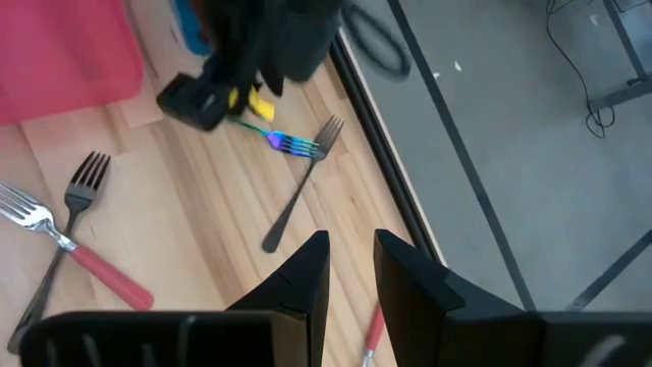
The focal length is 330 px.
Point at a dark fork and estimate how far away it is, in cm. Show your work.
Pixel: (329, 133)
Edges: (265, 249), (337, 117)
Size in pixels = sqrt((337 - 265)^2 + (249 - 117)^2) = 150 px
Real size: about 21.5 cm
Depth = focal length * real size / size in pixels = 330 * 21.5 / 150 = 47.3 cm
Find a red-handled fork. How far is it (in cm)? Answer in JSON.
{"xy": [21, 208], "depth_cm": 33.1}
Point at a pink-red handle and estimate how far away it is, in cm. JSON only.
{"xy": [139, 299], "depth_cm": 35.3}
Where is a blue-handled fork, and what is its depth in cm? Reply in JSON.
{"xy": [286, 143], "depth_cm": 44.9}
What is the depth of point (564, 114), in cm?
204.7
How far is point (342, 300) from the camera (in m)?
0.441
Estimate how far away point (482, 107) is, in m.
1.781
